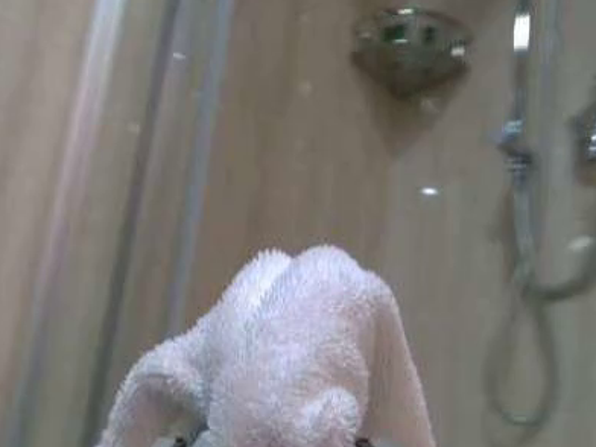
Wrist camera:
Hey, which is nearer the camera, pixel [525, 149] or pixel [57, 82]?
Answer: pixel [57, 82]
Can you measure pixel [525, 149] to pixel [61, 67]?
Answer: about 80.3 cm
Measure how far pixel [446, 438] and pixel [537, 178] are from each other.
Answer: about 38.3 cm
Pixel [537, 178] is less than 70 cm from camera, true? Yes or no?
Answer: no
